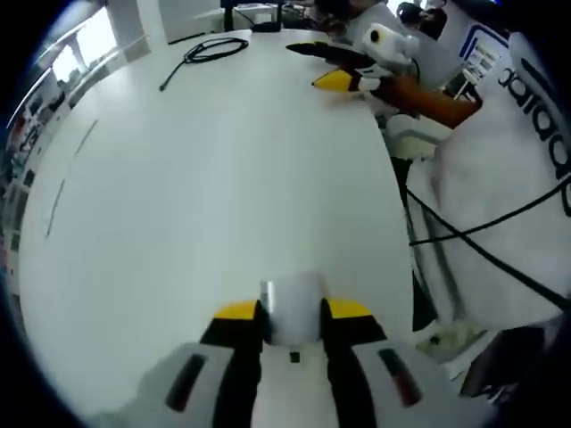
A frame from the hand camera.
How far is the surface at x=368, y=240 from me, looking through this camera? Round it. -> It's 6 inches away.
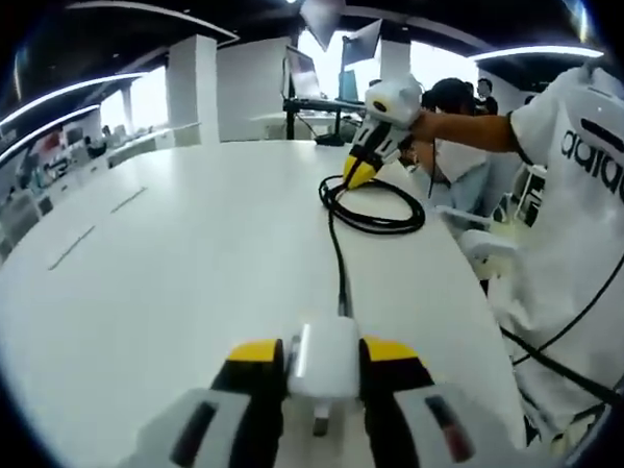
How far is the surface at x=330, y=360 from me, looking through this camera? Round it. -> It's 3 inches away.
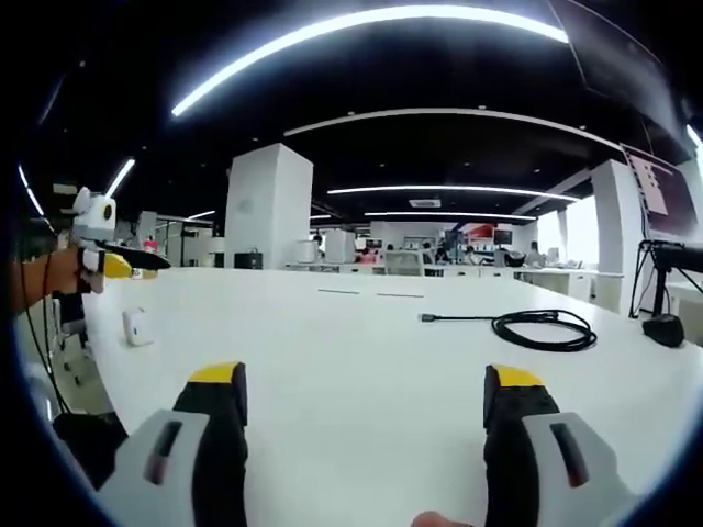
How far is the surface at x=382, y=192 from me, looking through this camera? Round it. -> It's 218 inches away.
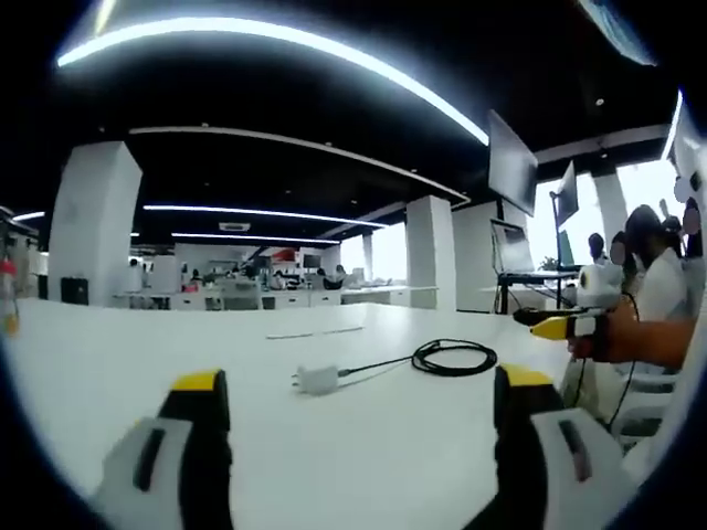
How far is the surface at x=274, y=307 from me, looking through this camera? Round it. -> It's 97 inches away.
